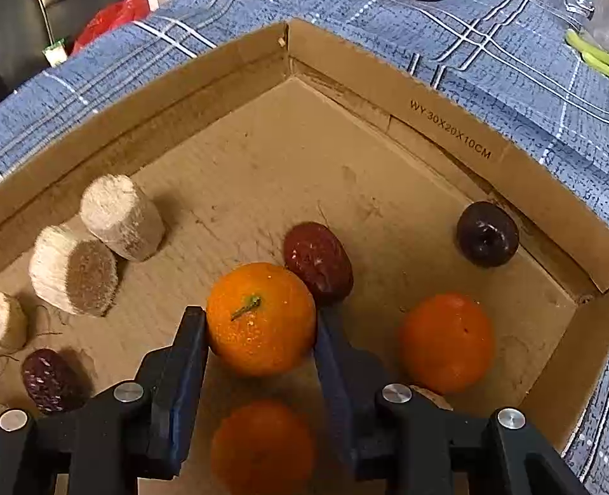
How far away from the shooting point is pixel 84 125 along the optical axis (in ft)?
0.469

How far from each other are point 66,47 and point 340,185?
0.906 m

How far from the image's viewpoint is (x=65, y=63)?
214 mm

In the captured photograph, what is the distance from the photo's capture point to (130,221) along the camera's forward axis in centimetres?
12.8

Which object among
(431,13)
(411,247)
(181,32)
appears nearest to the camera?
(411,247)

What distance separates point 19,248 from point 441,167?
0.661 ft

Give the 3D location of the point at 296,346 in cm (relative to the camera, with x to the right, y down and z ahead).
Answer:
(-0.2, 2.9, 11.1)

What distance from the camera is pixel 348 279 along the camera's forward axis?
13.1cm

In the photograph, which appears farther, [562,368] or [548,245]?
[548,245]

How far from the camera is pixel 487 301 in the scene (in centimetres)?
14.4

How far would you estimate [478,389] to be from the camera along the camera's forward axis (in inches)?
5.04

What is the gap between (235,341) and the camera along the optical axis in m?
0.107

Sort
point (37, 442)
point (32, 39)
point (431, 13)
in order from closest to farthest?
point (37, 442)
point (431, 13)
point (32, 39)

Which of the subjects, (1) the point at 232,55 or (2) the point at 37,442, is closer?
(2) the point at 37,442

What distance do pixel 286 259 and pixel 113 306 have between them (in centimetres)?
7.1

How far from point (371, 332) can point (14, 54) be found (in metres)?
0.979

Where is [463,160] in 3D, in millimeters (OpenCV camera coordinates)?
(70, -36, 156)

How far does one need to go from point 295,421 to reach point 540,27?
35.4 centimetres

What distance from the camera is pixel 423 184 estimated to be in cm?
17.1

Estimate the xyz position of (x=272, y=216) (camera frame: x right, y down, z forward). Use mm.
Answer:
(-13, -13, 161)

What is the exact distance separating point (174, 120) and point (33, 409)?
145 mm

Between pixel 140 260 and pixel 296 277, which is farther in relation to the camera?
pixel 140 260

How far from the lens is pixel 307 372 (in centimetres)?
13.1
